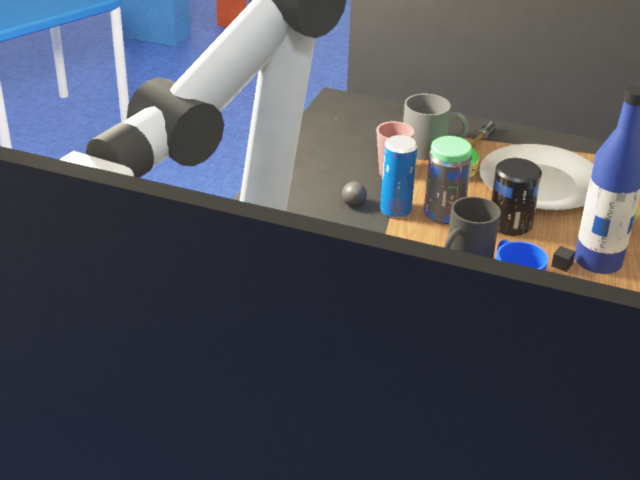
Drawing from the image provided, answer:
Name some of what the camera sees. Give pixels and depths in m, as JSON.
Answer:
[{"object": "mug", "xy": [473, 232], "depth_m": 1.544}, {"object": "jar", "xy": [446, 176], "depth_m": 1.661}]

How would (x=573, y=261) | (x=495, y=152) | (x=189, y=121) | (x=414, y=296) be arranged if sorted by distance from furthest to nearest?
(x=495, y=152) > (x=573, y=261) > (x=189, y=121) > (x=414, y=296)

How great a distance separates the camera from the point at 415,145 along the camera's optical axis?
1.665m

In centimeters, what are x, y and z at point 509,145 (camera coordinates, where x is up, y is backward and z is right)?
(17.8, -193.8, 35.6)

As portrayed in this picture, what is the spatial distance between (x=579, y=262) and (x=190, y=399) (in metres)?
0.843

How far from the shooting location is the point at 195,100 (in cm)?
120.9

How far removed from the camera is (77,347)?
1009 millimetres

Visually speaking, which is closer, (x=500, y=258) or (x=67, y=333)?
(x=67, y=333)

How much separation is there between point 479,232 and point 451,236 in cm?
4.4

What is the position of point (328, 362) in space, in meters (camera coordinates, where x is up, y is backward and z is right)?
(-0.107, -0.900, 0.007)

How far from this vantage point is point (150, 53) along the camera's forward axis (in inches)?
142.39

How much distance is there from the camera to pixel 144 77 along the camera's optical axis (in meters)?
3.466

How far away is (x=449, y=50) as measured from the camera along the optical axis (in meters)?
2.182

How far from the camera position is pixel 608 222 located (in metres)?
1.563

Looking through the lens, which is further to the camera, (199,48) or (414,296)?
(199,48)

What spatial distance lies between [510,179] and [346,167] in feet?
1.117

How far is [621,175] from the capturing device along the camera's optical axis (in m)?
1.513

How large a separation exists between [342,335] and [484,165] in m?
1.027
